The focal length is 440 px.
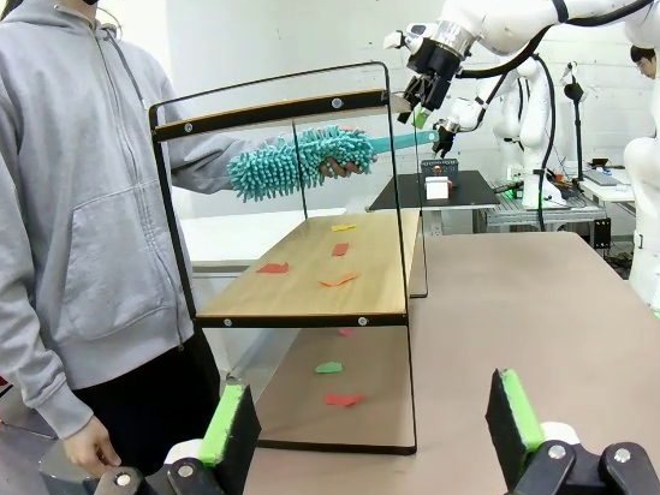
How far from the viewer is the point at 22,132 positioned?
438mm

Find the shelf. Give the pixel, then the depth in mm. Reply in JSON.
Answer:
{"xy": [313, 278], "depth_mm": 464}

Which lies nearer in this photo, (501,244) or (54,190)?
(54,190)

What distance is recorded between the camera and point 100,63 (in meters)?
0.55

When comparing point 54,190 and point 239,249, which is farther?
point 239,249

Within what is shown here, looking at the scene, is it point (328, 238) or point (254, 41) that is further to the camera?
point (254, 41)

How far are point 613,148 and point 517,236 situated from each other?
2.74 m

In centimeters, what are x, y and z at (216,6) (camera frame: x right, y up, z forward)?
(-65.4, 139.1, 219.9)

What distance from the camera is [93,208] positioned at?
1.747 feet

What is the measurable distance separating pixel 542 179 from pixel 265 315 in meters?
1.83

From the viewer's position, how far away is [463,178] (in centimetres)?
234.5

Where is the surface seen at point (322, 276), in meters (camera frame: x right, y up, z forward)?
(-0.008, -0.031, 0.460)

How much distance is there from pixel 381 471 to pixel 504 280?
521mm

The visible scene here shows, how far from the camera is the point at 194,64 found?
202.8 cm

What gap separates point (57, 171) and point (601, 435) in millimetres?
709

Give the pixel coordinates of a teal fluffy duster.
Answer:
(295, 161)

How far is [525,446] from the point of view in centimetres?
9.3

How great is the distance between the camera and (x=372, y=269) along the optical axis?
46.4 cm

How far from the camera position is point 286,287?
17.35 inches
